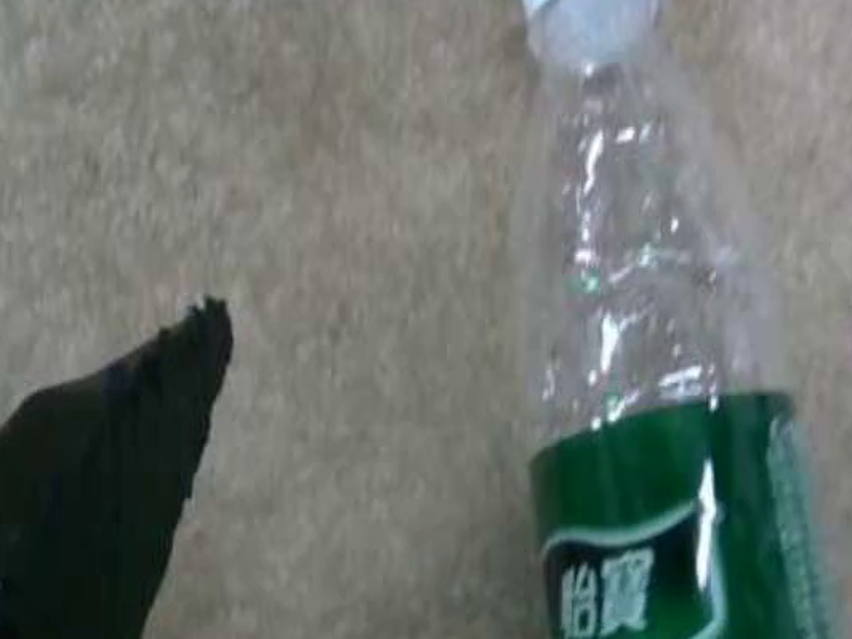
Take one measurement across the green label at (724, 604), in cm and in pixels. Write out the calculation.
Real size: about 4.8 cm
Opposite edges: (554, 636), (822, 587)
Size in the image = sqrt((822 - 554)^2 + (636 - 587)^2) = 272 px
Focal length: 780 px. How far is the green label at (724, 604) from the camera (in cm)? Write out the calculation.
Distance from the camera = focal length * real size / size in the image = 780 * 4.8 / 272 = 13.8 cm
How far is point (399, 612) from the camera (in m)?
0.195
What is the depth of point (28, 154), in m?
0.216
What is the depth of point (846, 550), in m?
0.188
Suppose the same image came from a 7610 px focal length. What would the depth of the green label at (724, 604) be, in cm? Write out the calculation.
Distance from the camera = focal length * real size / size in the image = 7610 * 4.8 / 272 = 134.3 cm
